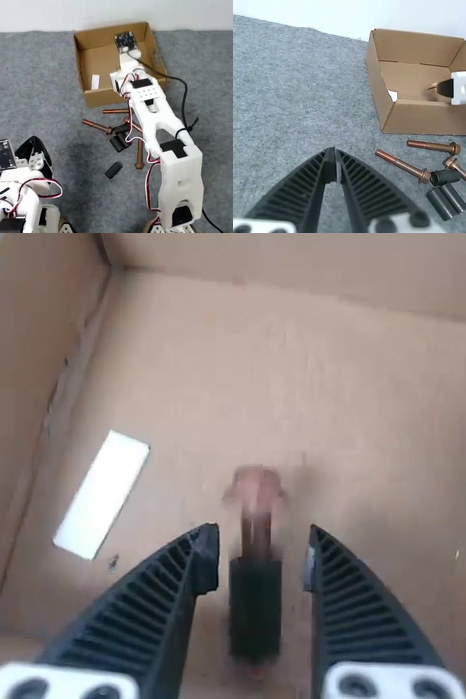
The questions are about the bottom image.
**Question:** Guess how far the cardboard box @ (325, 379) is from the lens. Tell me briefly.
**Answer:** Somewhere near 0.203 m.

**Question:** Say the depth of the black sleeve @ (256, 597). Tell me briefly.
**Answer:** I'd estimate 0.150 m.

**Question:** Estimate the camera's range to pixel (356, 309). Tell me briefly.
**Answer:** Pixel (356, 309) sits about 0.214 m away.

